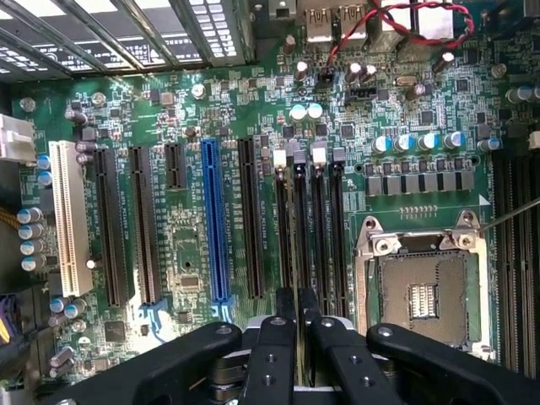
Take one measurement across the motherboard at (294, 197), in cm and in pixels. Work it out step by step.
Physical span: about 27.1 cm
Edges: (25, 209), (495, 189)
Span in the image = sqrt((495 - 25)^2 + (209 - 189)^2) = 470 px
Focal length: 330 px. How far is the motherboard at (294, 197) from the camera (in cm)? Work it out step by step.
Depth = focal length * physical span / span in the image = 330 * 27.1 / 470 = 19.0 cm
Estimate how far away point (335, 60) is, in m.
0.19
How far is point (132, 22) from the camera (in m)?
0.14
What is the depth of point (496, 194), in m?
0.19
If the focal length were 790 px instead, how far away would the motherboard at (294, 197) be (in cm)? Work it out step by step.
Depth = focal length * physical span / span in the image = 790 * 27.1 / 470 = 45.6 cm
